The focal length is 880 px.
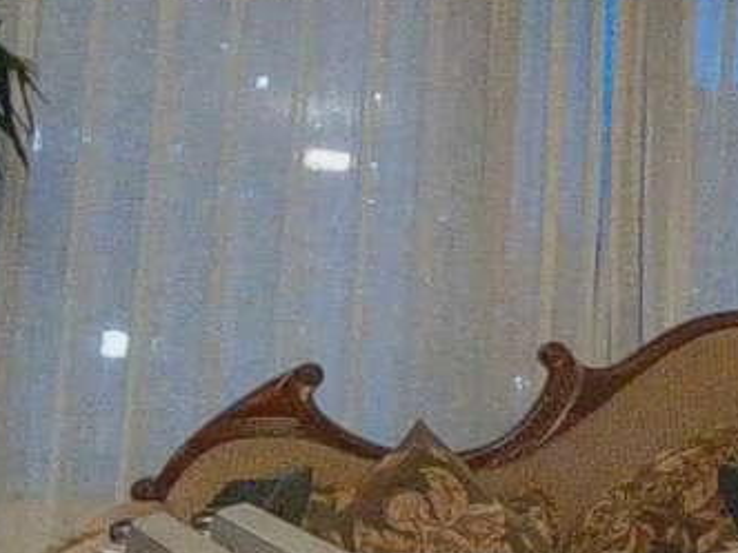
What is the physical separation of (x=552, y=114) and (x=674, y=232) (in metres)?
0.55

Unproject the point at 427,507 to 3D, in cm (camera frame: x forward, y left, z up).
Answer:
(161.3, -11.0, -42.7)

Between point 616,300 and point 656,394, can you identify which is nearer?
point 656,394

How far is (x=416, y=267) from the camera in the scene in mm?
2644

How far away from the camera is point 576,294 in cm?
265.8

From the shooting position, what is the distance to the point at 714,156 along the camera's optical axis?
9.001ft

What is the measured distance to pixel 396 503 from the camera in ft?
5.31

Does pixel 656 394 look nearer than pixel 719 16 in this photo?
Yes

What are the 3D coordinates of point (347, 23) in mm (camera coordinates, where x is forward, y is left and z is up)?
(2635, 59, 755)

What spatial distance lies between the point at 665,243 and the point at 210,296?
141.2 centimetres

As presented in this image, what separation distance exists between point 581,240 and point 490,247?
0.946ft

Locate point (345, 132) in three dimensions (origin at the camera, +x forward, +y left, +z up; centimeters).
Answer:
(263.2, 6.5, 42.9)

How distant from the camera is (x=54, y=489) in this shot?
2.51m

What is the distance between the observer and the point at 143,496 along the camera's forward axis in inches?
74.87

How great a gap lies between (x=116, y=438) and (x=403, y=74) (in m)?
1.34

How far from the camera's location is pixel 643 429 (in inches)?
76.93

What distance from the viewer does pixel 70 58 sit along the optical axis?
256.6cm

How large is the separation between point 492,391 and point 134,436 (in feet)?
3.40

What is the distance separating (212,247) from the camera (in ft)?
8.51

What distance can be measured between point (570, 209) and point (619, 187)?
0.602 feet
